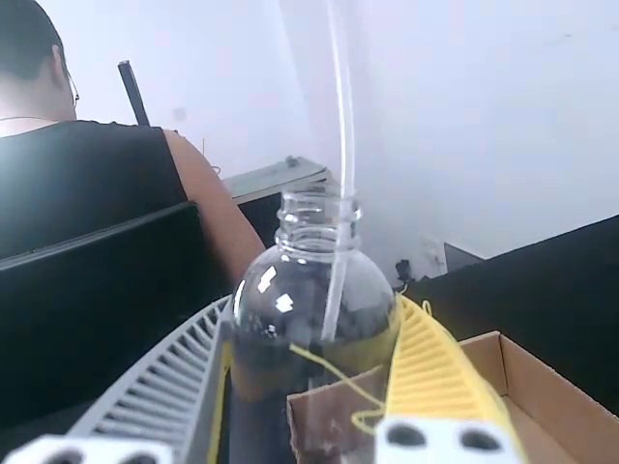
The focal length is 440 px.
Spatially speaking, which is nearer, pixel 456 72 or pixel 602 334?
pixel 602 334

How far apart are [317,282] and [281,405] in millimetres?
29

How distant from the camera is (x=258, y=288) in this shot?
108mm

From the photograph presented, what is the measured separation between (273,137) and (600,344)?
1491 millimetres

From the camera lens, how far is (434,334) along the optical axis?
103mm

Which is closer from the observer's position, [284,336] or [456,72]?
[284,336]

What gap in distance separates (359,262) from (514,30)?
901 mm

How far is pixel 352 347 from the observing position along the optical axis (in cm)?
10.0

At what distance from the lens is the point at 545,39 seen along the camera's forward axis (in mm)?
777

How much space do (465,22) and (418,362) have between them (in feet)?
3.294

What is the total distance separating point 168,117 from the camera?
1.690m

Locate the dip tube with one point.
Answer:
(347,146)

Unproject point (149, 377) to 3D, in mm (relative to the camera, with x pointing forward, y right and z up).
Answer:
(91, -31, -31)

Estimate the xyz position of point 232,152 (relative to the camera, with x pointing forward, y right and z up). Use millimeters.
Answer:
(1743, -262, 293)

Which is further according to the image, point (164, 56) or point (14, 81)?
point (164, 56)

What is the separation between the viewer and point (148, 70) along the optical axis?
164.2 cm

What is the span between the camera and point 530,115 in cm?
86.7

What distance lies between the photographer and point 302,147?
5.750 feet
